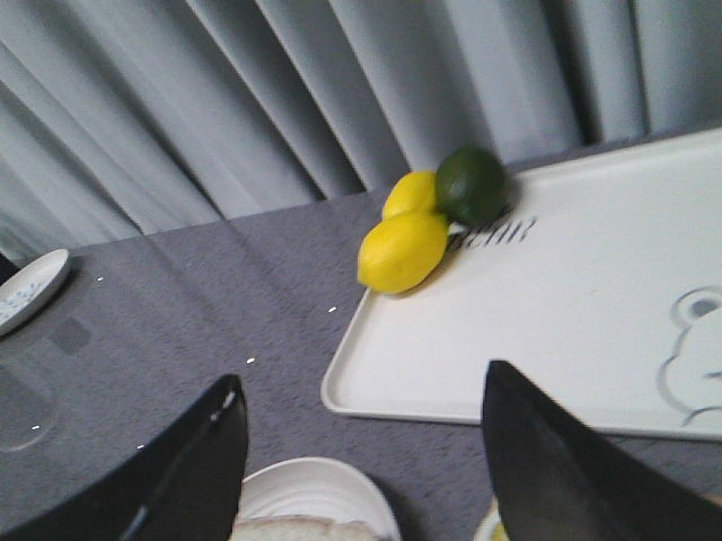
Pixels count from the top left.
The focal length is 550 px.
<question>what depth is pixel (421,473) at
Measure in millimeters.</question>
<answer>347 millimetres, roughly.</answer>
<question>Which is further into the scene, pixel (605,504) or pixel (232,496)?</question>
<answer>pixel (232,496)</answer>
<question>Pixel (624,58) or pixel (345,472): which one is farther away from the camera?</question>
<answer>Pixel (624,58) is the farther one.</answer>
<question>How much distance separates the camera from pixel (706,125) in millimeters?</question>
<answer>Around 474 millimetres.</answer>
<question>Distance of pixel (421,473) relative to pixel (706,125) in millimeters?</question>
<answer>Roughly 377 millimetres in a straight line.</answer>
